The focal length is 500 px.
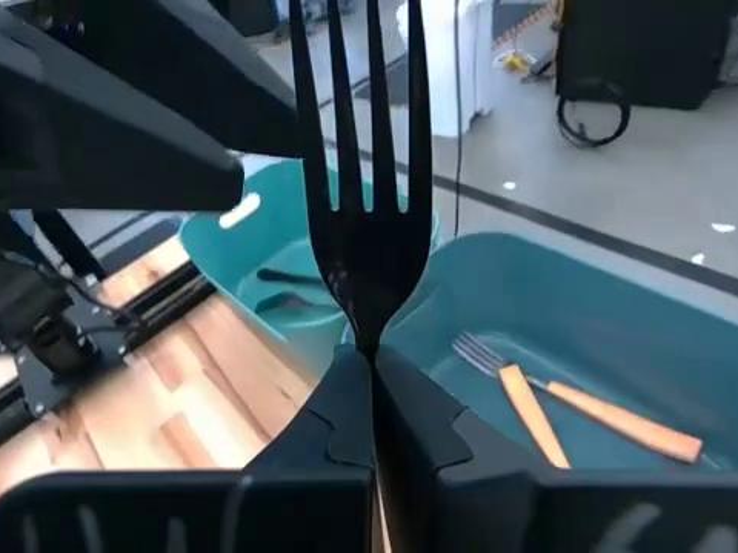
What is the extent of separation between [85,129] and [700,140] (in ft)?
7.865

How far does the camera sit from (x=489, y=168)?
2211mm

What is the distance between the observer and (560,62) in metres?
2.231

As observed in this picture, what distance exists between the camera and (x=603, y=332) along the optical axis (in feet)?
1.368

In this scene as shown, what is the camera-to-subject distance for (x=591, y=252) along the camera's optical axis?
5.682ft

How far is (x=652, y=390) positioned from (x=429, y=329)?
0.179 metres

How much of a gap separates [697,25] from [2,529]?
2.526 metres

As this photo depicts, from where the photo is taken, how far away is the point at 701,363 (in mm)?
363

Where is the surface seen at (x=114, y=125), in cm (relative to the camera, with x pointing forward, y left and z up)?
(9.1, 4.9, 2.9)

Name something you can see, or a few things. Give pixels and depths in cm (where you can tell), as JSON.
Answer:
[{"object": "black fork", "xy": [369, 254], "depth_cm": 10.4}, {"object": "orange-handled fork", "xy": [580, 403], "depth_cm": 42.6}, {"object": "black utensil", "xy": [285, 277], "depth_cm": 63.2}, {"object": "tines", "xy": [371, 197]}]

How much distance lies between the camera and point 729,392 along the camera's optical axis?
358mm

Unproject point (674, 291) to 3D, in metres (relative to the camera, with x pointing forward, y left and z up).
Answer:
(1.550, -0.896, -0.044)

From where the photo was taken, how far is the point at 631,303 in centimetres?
38.4

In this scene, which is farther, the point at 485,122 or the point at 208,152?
the point at 485,122

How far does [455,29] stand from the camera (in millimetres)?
2062

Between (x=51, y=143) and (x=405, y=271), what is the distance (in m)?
0.076

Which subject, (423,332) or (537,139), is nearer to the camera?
(423,332)

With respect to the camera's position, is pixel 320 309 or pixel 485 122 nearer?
pixel 320 309
